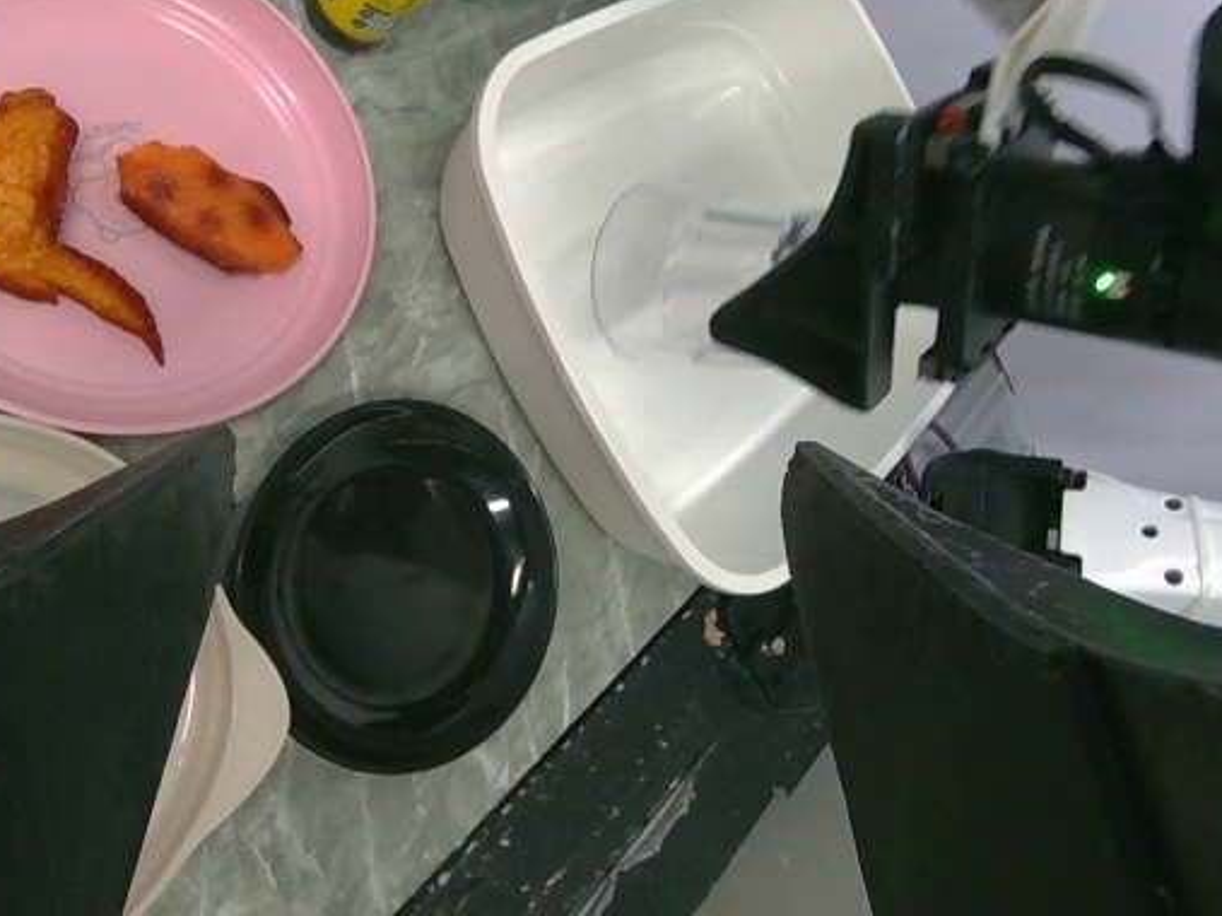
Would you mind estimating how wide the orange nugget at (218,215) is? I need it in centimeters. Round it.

4 centimeters

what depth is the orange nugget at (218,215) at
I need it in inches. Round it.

14 inches

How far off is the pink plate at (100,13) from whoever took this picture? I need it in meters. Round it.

0.37 meters

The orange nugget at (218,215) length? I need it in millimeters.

76 millimeters

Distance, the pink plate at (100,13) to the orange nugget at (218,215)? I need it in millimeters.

95 millimeters

